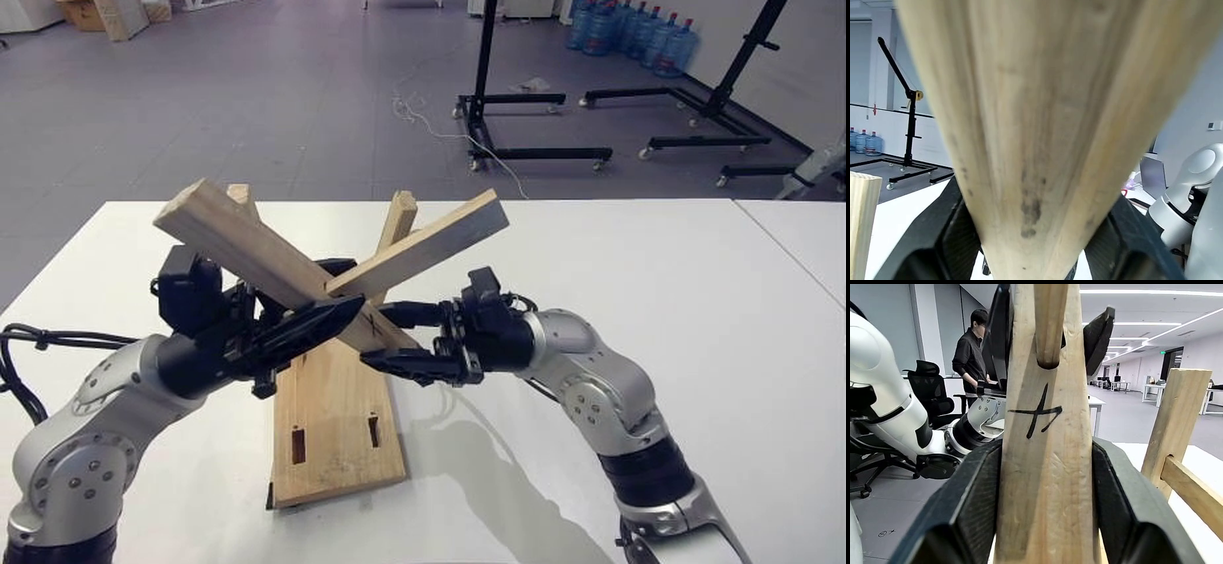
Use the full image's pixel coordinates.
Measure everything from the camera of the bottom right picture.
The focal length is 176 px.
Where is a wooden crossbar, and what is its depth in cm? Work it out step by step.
Pixel: (1050, 319)
Opposite edges: (1035, 327), (1063, 327)
Size in pixels = 1063 − 1035 = 28 px
Real size ≈ 1.1 cm
Distance = focal length × real size ÷ size in pixels = 176 × 1.1 ÷ 28 = 6.9 cm
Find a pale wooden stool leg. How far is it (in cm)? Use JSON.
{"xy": [1042, 476], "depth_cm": 7.5}
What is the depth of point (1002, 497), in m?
0.076
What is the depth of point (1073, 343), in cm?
9.2
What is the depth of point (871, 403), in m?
0.228
